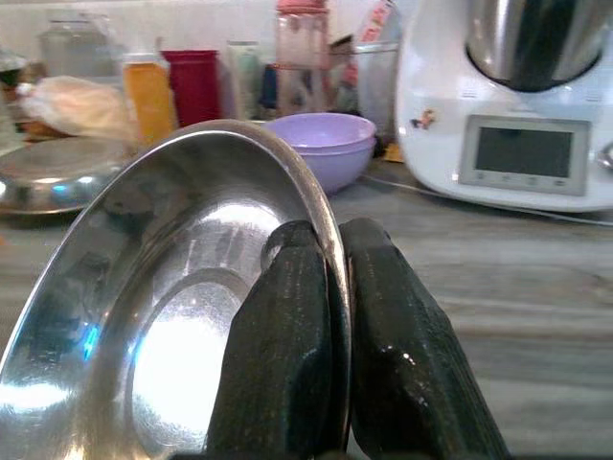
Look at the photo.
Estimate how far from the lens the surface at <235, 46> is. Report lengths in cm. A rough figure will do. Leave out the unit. 66
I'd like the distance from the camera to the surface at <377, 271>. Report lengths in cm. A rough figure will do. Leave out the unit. 7
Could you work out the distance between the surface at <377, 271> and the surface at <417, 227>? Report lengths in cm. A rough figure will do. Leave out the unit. 32
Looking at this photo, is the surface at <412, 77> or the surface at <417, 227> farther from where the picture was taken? surface at <412, 77>
